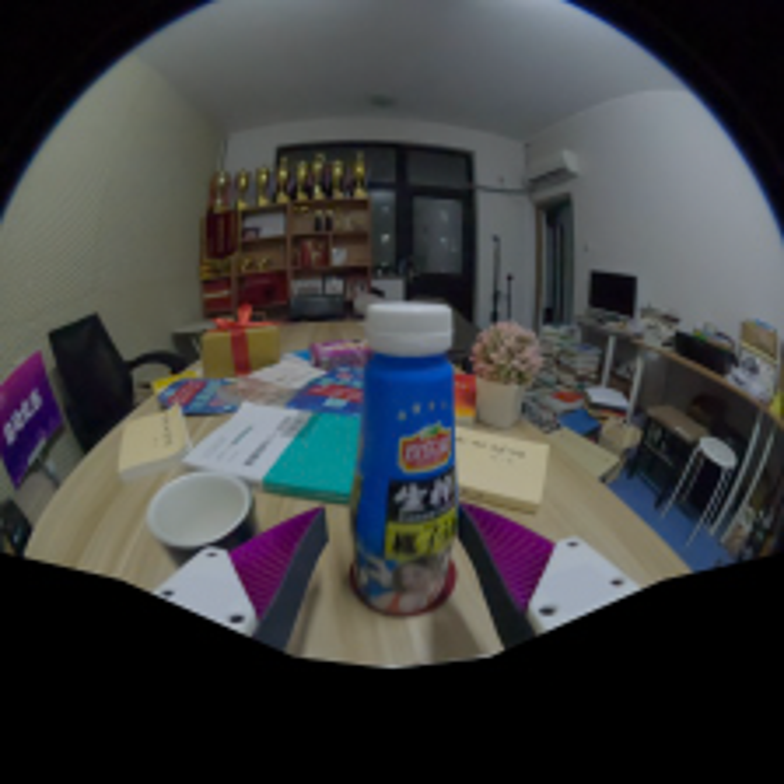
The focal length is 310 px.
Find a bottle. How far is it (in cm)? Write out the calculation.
Location: (404, 502)
Opposite edges: (362, 458), (453, 458)
Span in pixels = 453 - 362 = 91 px
Actual span ≈ 4.2 cm
Depth = focal length * actual span / span in pixels = 310 * 4.2 / 91 = 14.3 cm
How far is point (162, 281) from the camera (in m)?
1.914
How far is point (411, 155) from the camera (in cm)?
279.1
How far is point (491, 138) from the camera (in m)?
2.714
